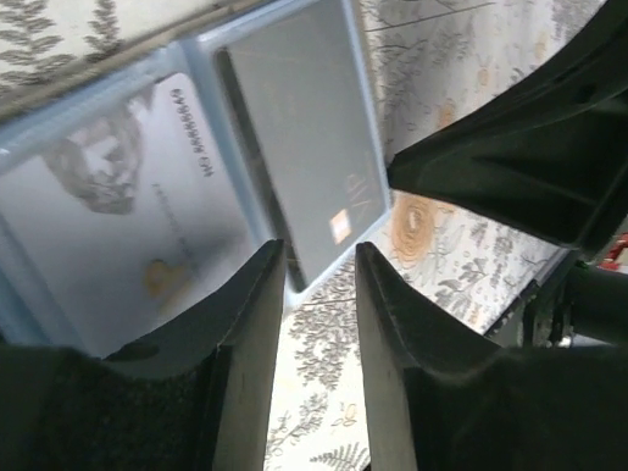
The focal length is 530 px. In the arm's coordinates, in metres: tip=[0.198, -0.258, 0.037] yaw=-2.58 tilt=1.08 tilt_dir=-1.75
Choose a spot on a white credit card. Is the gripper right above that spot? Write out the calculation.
White credit card: pixel (118, 209)
Spot straight below the gripper: (245, 231)
Offset right in the picture ≈ -0.050 m
Offset up in the picture ≈ 0.018 m
Picture right, in the arm's axes = (cos(yaw), sin(yaw)) = (cos(-2.58), sin(-2.58)) = (-0.846, -0.533)
Picture up, in the arm's axes = (-sin(yaw), cos(yaw)) = (0.533, -0.846)
Move = offset right × picture right + offset up × picture up = -0.050 × (-0.846, -0.533) + 0.018 × (0.533, -0.846) = (0.052, 0.011) m
New position = tip + move = (0.198, -0.258) + (0.052, 0.011) = (0.250, -0.247) m
Length of the move = √(0.052² + 0.011²) = 0.053 m
Lined up (within 0.02 m)? 0.053 ≥ 0.02, so no
